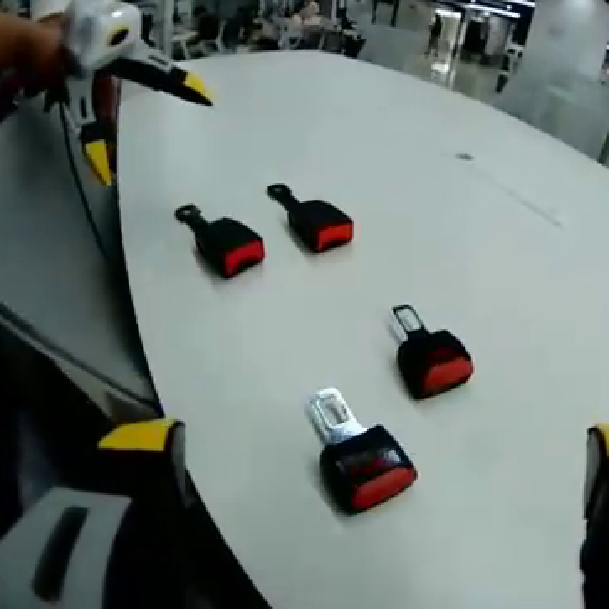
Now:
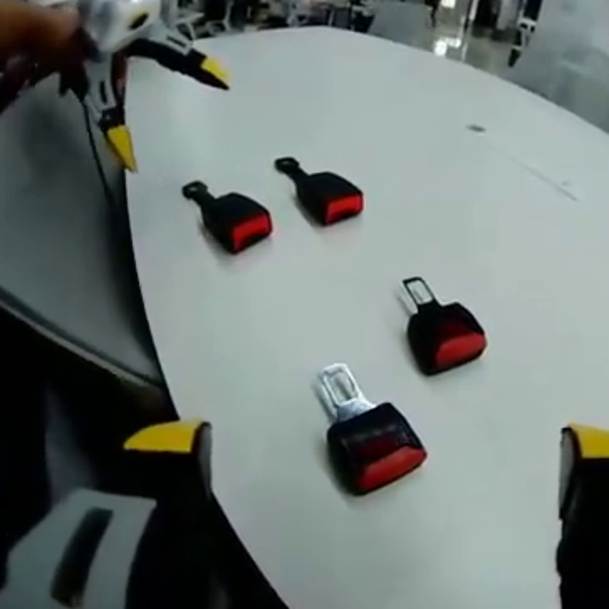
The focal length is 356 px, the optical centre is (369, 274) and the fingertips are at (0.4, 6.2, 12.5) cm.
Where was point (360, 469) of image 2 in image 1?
[353, 489]
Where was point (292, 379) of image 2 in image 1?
[285, 403]
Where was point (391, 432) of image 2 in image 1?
[383, 453]
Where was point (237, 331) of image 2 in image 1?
[231, 354]
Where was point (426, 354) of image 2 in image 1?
[416, 380]
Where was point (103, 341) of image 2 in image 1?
[96, 358]
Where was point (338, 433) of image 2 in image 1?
[331, 455]
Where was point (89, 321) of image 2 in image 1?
[83, 338]
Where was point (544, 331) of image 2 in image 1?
[529, 356]
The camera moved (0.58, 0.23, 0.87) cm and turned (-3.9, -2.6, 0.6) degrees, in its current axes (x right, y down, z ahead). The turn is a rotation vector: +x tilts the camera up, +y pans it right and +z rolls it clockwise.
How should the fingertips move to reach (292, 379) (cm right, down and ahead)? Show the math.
In image 1: (285, 403)
Lens distortion: too large to triangulate
Estimated depth: about 24.0 cm
Right of the camera: about -5.4 cm
Down from the camera: about 7.5 cm
From the fingertips = (right, down, depth) - fingertips = (-5.4, 7.5, 24.0) - (0.4, 6.2, 12.5) = (-5.8, 1.3, 11.5) cm
Between the fingers? no
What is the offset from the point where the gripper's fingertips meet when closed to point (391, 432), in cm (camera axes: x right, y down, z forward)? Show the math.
In image 1: (383, 453)
Lens distortion: too large to triangulate
Estimated depth: about 19.6 cm
Right of the camera: about 1.3 cm
Down from the camera: about 9.4 cm
From the fingertips = (right, down, depth) - fingertips = (1.3, 9.4, 19.6) - (0.4, 6.2, 12.5) = (0.9, 3.2, 7.1) cm
Between the fingers? no
